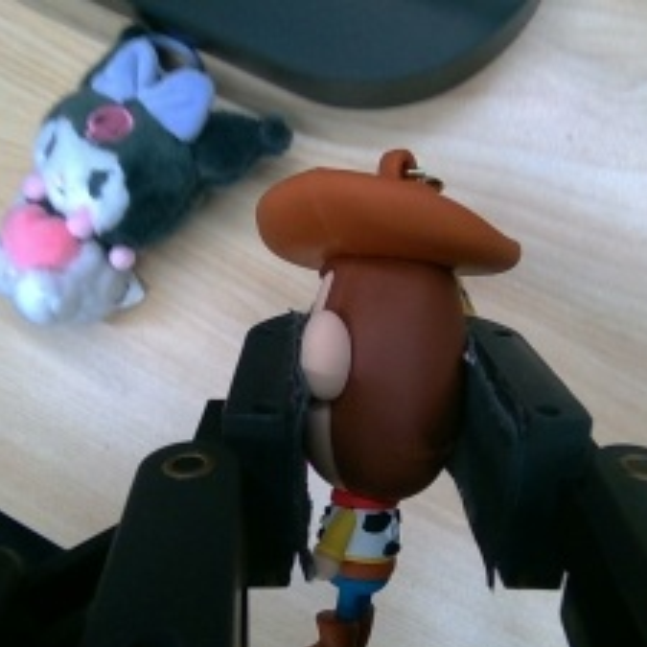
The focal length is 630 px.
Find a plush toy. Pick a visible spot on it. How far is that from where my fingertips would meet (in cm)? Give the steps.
Where the fingertips would meet: at (376, 381), depth ≈ 11.2 cm
Plush toy: at (136, 150), depth ≈ 23.0 cm
Ahead = object depth - fingertip depth = 23.0 - 11.2 = 11.8 cm
Right of the fingertips ≈ -7.9 cm
Down from the fingertips ≈ -7.8 cm
Straight-line distance = √(ahead² + right² + down²) = √(11.8² + (-7.9)² + (-7.8)²) = 16.2 cm
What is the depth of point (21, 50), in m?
0.291
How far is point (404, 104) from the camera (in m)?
0.262
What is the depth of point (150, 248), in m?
0.281
